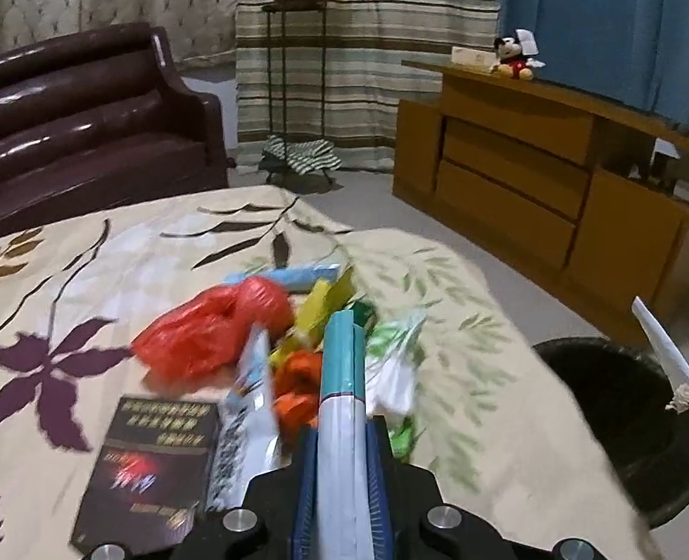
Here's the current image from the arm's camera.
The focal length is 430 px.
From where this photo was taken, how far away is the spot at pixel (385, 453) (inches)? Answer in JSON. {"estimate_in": 3.9}
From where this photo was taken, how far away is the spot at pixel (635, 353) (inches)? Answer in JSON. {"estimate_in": 16.5}
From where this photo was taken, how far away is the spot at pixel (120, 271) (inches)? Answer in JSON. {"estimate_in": 13.7}
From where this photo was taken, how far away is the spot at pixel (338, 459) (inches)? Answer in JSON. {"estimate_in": 3.9}
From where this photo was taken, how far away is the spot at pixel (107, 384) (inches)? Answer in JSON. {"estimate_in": 9.0}
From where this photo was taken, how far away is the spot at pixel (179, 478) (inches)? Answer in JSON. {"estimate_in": 6.3}
